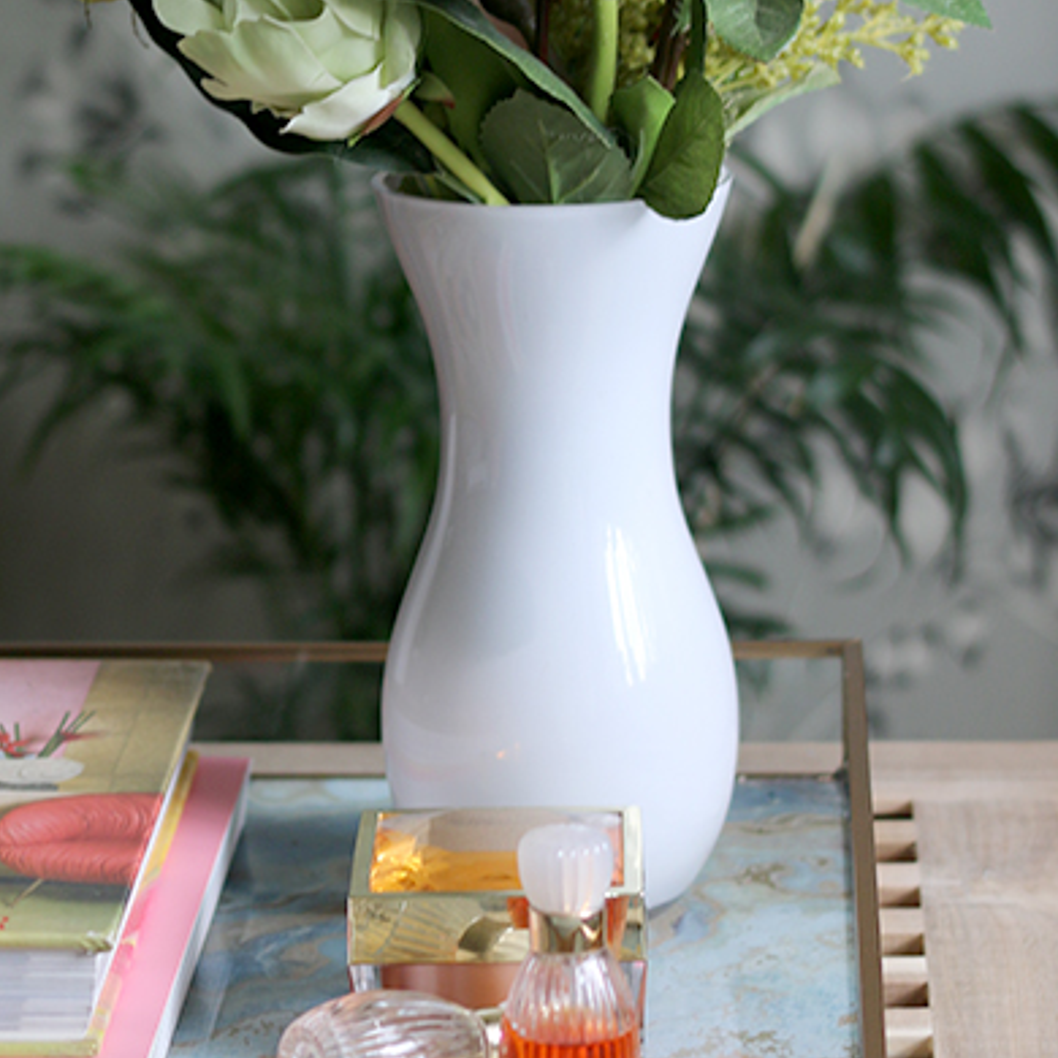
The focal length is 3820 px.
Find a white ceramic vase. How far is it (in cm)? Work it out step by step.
Location: (560, 533)
Edge pixels: (538, 212), (652, 902)
Size in pixels = √((652 − 538)² + (902 − 212)²) = 699 px
Real size ≈ 19.1 cm
Distance = focal length × real size ÷ size in pixels = 3820 × 19.1 ÷ 699 = 104.4 cm
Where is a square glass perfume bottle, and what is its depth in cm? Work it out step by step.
Location: (470, 899)
Edge pixels: (348, 912), (641, 877)
Size in pixels = √((641 − 348)² + (912 − 877)²) = 295 px
Real size ≈ 7.7 cm
Distance = focal length × real size ÷ size in pixels = 3820 × 7.7 ÷ 295 = 99.7 cm
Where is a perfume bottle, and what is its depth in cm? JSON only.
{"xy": [568, 994], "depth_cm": 93.6}
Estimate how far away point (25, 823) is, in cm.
103.1
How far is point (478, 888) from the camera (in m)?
1.002
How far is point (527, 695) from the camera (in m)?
1.044
